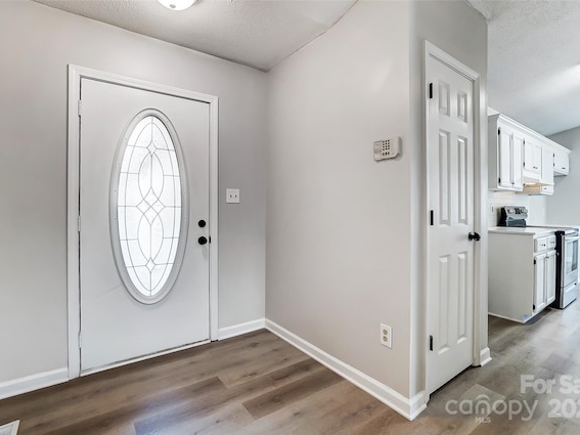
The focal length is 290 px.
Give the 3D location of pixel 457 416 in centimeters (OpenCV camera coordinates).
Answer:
(97, 114, 163)

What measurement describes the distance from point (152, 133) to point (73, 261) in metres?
1.11

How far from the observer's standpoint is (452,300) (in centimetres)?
193

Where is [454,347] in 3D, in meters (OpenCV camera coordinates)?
(1.14, 0.89, 1.95)

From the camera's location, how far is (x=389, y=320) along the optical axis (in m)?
1.76

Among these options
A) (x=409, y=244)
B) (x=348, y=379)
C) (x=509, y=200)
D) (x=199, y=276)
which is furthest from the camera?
(x=509, y=200)

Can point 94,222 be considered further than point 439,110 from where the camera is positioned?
Yes

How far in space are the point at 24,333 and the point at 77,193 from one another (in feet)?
3.15

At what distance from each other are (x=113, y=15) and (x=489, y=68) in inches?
132

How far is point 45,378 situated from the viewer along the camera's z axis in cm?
199

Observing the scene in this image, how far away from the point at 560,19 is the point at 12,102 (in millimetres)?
3909

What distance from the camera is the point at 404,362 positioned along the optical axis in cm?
167

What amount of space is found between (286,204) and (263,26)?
1426 mm

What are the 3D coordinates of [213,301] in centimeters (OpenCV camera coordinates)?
(-69, 76, 263)

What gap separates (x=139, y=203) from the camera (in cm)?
230

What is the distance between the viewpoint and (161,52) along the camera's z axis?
240 centimetres

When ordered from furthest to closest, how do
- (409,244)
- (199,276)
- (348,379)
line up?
(199,276)
(348,379)
(409,244)

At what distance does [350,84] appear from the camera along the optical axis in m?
2.01

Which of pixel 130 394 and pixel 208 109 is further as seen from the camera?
pixel 208 109

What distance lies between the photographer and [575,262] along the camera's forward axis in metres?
3.73

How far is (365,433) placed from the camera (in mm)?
1513

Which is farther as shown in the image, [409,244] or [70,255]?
[70,255]

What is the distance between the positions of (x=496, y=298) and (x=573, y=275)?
1447mm
